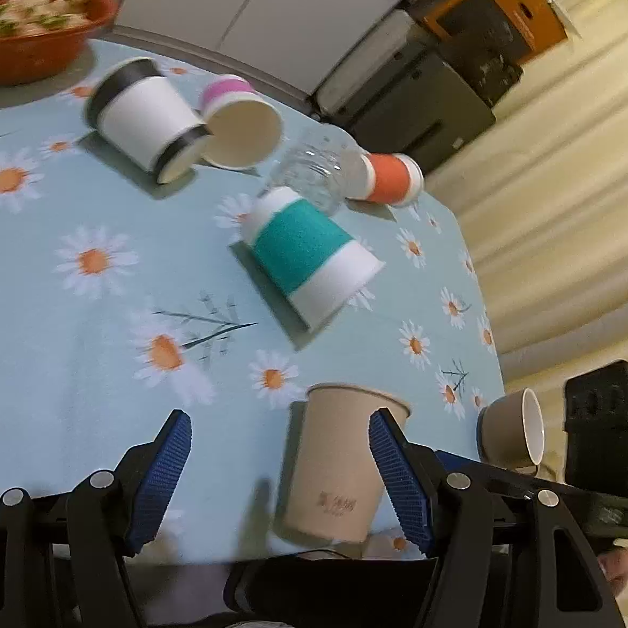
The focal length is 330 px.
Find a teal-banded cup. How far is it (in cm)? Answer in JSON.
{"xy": [308, 257], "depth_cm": 21.0}
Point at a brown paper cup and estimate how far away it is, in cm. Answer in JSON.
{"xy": [335, 489], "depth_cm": 16.0}
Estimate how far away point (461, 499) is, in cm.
6.7
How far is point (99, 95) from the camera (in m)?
0.165
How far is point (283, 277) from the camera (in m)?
0.226
